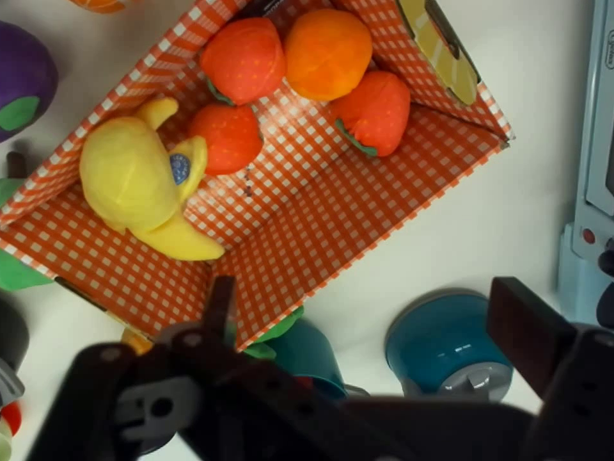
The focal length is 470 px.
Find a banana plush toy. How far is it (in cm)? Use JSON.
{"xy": [141, 178], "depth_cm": 25.1}
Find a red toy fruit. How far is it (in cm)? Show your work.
Pixel: (371, 113)
Opposite edges: (350, 139), (406, 85)
Apparent size = sqrt((406 - 350)**2 + (139 - 85)**2) = 78 px
True size ~ 5.1 cm
Depth = focal length * true size / apparent size = 470 * 5.1 / 78 = 30.7 cm
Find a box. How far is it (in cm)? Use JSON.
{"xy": [297, 213], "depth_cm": 37.3}
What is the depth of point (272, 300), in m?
0.34
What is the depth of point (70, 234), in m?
0.31
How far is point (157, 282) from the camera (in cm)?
35.0
